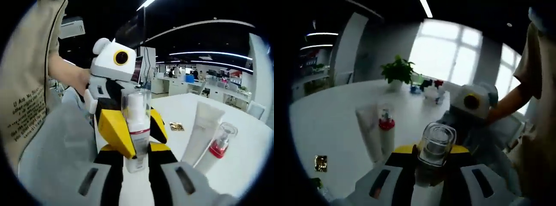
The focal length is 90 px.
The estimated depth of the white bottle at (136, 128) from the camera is 8.2 centimeters.
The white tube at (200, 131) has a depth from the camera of 13.2 centimeters.
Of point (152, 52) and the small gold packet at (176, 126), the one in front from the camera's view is the small gold packet at (176, 126).
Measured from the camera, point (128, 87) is 16.1 centimeters away.
